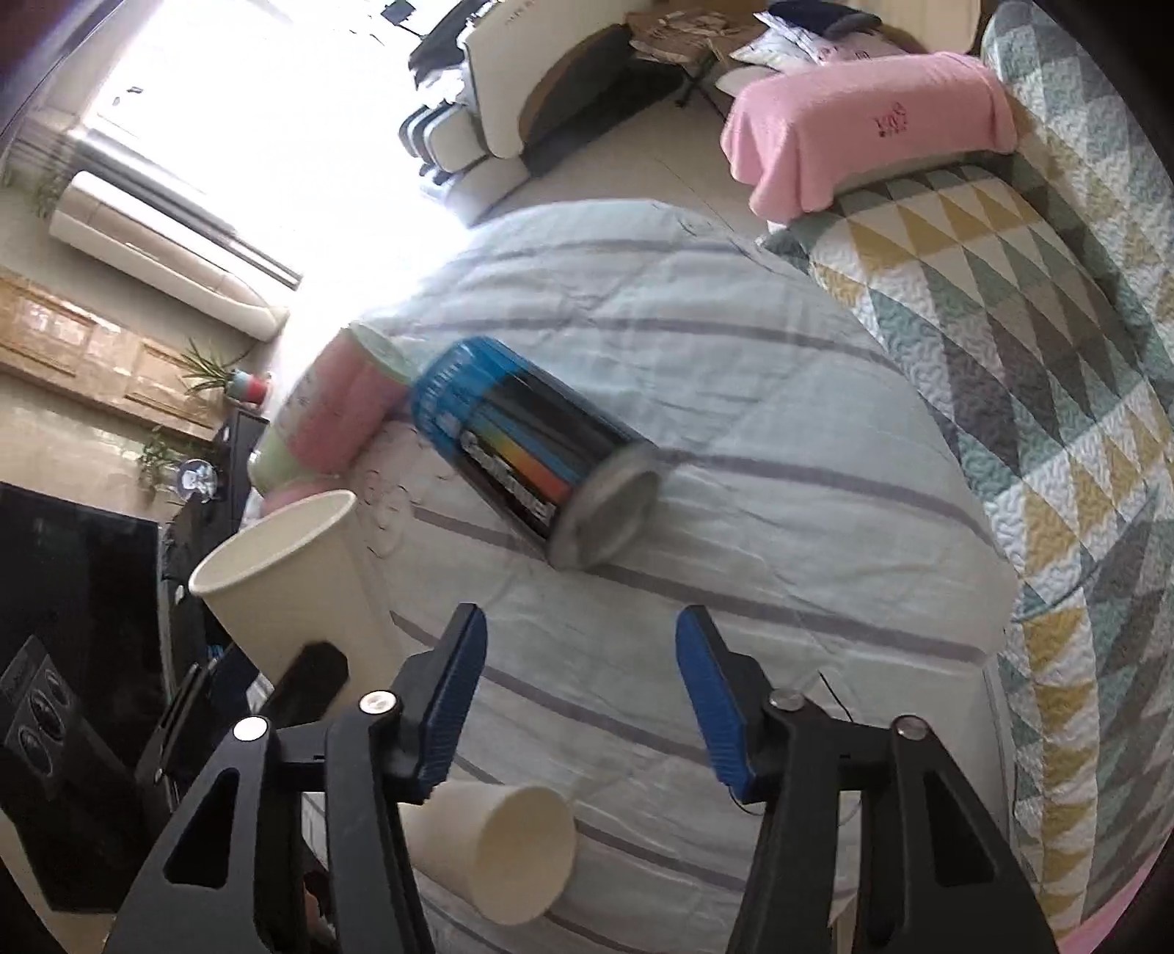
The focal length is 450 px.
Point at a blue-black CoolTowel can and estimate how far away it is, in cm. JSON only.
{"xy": [572, 475], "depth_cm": 15.9}
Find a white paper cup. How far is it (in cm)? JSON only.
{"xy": [499, 846], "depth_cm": 14.6}
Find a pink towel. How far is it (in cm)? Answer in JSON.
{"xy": [813, 147], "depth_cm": 42.0}
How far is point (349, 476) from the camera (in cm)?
30.3
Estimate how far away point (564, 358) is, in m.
0.243
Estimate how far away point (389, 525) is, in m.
0.274
